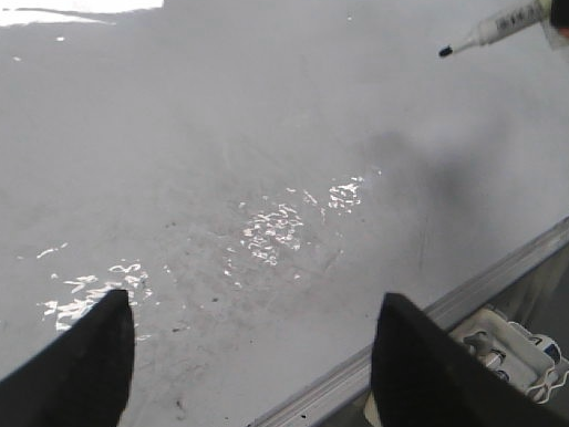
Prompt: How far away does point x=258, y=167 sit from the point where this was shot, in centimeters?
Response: The camera is separated from point x=258, y=167 by 30.9 cm.

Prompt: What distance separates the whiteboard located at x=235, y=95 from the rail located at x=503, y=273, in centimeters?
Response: In the real scene, the whiteboard located at x=235, y=95 and the rail located at x=503, y=273 are separated by 25.3 cm, point to point.

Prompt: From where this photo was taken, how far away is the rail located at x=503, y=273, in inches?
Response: The distance from the camera to the rail located at x=503, y=273 is 16.8 in.

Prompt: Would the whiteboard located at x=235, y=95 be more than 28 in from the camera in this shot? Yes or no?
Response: No.

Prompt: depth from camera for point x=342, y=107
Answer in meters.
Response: The distance from the camera to point x=342, y=107 is 0.357 m.

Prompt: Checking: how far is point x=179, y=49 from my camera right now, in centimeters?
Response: Point x=179, y=49 appears at a camera distance of 29.0 cm.

